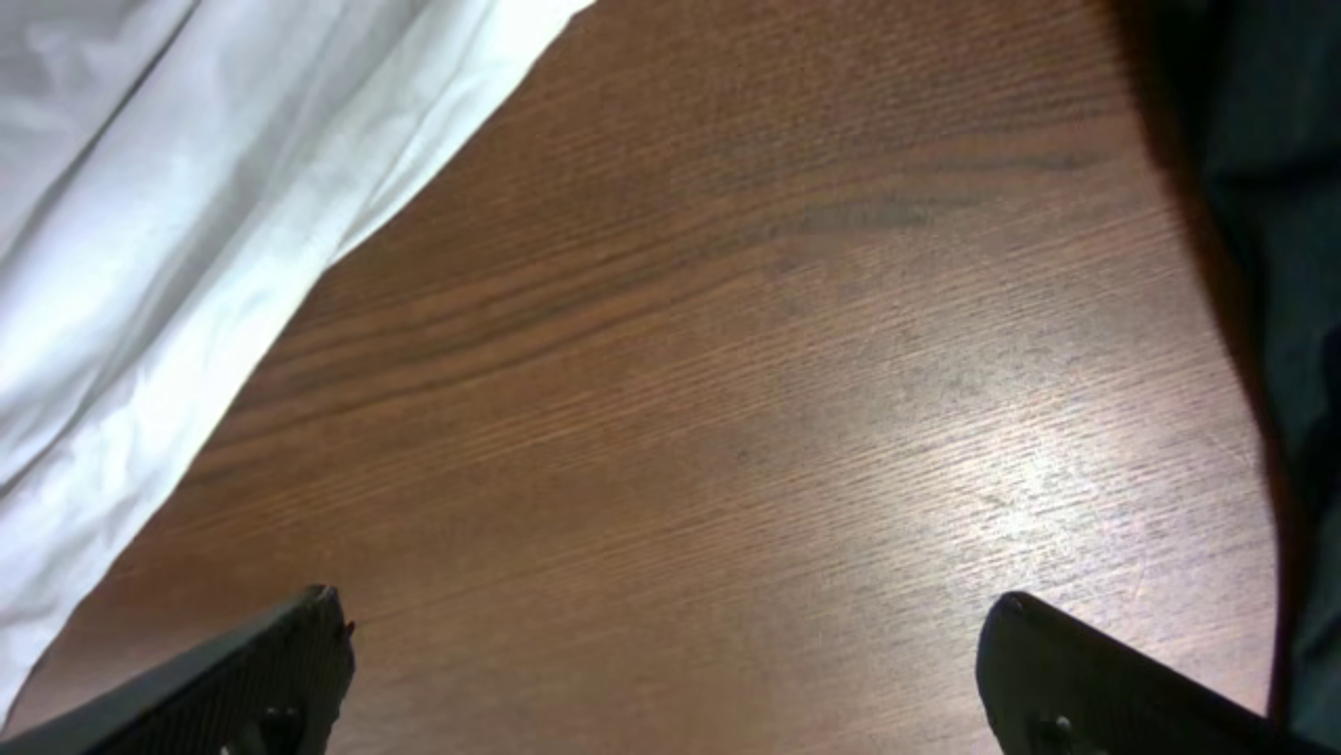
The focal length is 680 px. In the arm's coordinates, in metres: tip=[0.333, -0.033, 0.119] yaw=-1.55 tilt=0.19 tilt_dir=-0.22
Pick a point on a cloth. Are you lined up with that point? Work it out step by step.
Cloth: at (1249, 51)
Going straight down, the gripper lands at: (648, 386)
Offset right in the picture ≈ 0.163 m
Offset up in the picture ≈ 0.099 m
Picture right, in the arm's axes = (cos(yaw), sin(yaw)) = (cos(-1.55), sin(-1.55)) = (0.021, -1.000)
Picture up, in the arm's axes = (-sin(yaw), cos(yaw)) = (1.000, 0.021)
Move = offset right * picture right + offset up * picture up = 0.163 * (0.021, -1.000) + 0.099 * (1.000, 0.021) = (0.102, -0.161) m
Goal = tip + move = (0.333, -0.033) + (0.102, -0.161) = (0.435, -0.194) m
Distance to move = sqrt(0.102^2 + (-0.161)^2) = 0.191 m
Lined up (within 0.02 m)? 0.191 >= 0.02, so no
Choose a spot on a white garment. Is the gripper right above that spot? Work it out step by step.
White garment: at (231, 126)
Going straight down, the gripper lands at: (648, 386)
Offset right in the picture ≈ -0.120 m
Offset up in the picture ≈ 0.079 m
Picture right, in the arm's axes = (cos(yaw), sin(yaw)) = (cos(-1.55), sin(-1.55)) = (0.021, -1.000)
Picture up, in the arm's axes = (-sin(yaw), cos(yaw)) = (1.000, 0.021)
Move = offset right * picture right + offset up * picture up = -0.120 * (0.021, -1.000) + 0.079 * (1.000, 0.021) = (0.076, 0.122) m
Goal = tip + move = (0.333, -0.033) + (0.076, 0.122) = (0.409, 0.089) m
Distance to move = sqrt(0.076^2 + 0.122^2) = 0.144 m
Lined up (within 0.02 m)? 0.144 >= 0.02, so no
